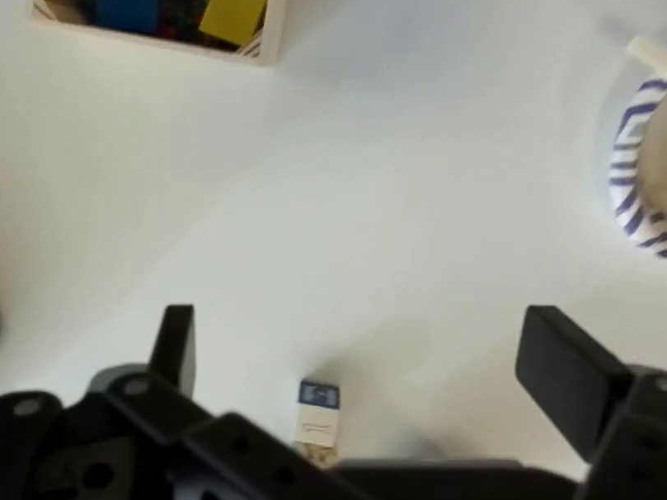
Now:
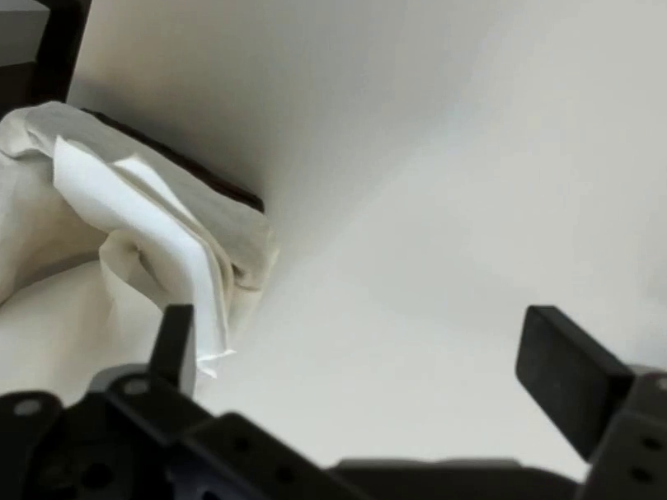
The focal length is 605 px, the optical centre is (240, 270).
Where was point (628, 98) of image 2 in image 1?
[243, 308]
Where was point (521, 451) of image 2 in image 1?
out of view
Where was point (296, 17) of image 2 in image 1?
[33, 207]
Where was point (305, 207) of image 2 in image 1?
[31, 337]
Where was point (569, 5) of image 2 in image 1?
[208, 243]
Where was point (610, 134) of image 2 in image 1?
[233, 328]
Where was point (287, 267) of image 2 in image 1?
[14, 378]
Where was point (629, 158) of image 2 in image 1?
[243, 346]
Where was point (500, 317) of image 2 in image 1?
hidden
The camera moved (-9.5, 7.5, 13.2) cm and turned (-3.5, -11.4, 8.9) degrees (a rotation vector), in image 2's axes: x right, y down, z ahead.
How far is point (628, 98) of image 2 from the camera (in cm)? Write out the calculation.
Same point in image 1: (243, 308)
Lens distortion: small
With the camera's turn undone = (243, 308) rotated by (3.5, 11.4, -8.9) degrees = (368, 261)
Parallax in x = 368 - 628 = -260 px
Pixels from centre = 368 - 240 = 128 px
Depth = (focal length · move right - pixels from centre · move ahead) / parallax = (605 · (-9.5) - 128 · 13.2) / (-260) = (-5747.5 - 1689.6) / (-260) = -7437.1 / (-260) = 28.6 cm
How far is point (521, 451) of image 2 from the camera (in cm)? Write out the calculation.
Same point in image 1: out of view, so can't triangulate
Estimated depth ≈ 37.4 cm
